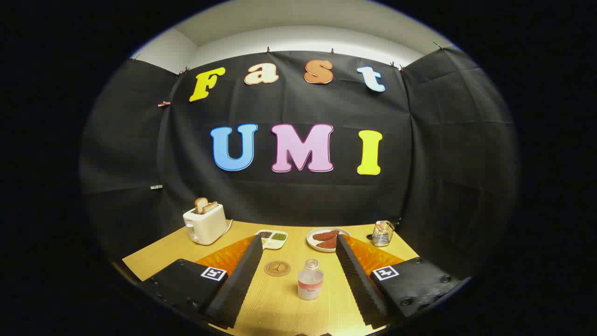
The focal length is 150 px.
How far off is the white toaster at (204, 224) from whoever took this picture? -> 49.0 centimetres.
At what distance from the camera does the spot at pixel (333, 158) appear? -> 82.3 centimetres.
If I drew a straight line from the round brown coaster at (277, 268) to the white toaster at (204, 224), how long would it be? -> 34.3 centimetres.
Estimate depth: the round brown coaster at (277, 268). -> 40.6 centimetres.
Give me the depth of the spot at pixel (282, 212). -> 84.3 centimetres.
Work out how far the spot at pixel (240, 155) is from the spot at pixel (282, 212). -> 44.3 centimetres.
